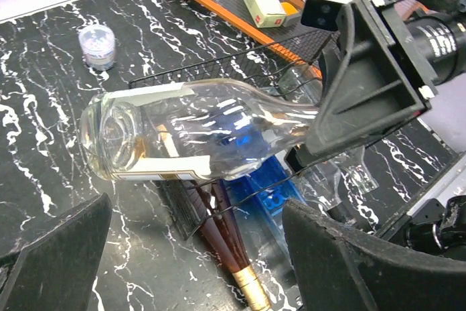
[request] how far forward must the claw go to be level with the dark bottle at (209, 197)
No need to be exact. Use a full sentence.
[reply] To be level with the dark bottle at (209, 197), the gripper must still advance 0.14 metres.
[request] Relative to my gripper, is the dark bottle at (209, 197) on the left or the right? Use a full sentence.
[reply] To bring the tool in line with the dark bottle at (209, 197), nudge it right.
